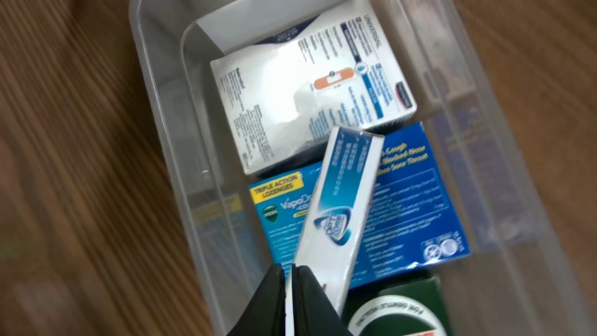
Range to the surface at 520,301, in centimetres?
Depth: 19.3cm.
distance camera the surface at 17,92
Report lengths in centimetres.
Looks like 27.3cm.
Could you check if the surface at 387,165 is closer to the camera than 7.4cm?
No
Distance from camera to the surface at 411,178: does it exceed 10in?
No
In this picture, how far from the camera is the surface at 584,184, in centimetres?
Estimated at 19.1cm.
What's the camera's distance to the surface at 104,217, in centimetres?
Its depth is about 24.9cm.
